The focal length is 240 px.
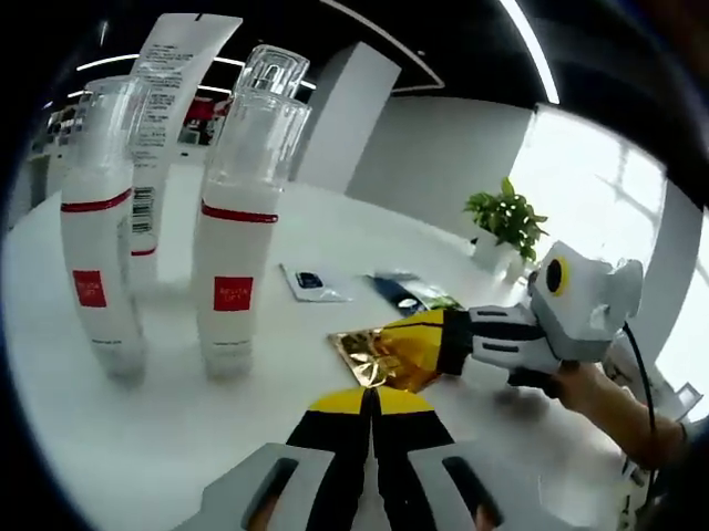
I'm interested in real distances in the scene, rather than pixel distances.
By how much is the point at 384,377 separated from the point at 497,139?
2.83m

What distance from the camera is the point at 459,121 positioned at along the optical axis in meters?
2.26

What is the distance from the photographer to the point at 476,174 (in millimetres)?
2182

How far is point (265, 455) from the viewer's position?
5.0 centimetres

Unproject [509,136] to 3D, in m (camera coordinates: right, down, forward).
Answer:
(1.562, -1.568, 1.859)

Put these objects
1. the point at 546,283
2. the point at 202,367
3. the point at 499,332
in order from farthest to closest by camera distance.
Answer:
the point at 499,332 → the point at 546,283 → the point at 202,367

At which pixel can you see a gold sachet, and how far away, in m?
(366, 350), 0.160 m

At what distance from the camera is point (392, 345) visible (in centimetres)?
16.6

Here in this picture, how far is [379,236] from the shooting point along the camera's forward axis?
510 millimetres

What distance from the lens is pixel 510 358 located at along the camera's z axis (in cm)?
12.5

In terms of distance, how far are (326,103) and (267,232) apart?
2721 millimetres

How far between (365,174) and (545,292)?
3.64 meters

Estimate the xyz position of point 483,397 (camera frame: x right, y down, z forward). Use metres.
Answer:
(0.094, 0.094, 0.155)

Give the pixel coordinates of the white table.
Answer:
(166,420)

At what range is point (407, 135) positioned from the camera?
9.240 feet

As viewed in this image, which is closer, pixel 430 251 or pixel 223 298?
pixel 223 298

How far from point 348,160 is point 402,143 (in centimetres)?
93.4

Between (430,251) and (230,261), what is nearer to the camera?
(230,261)

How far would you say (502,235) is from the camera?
0.77 m

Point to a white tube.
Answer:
(166, 133)
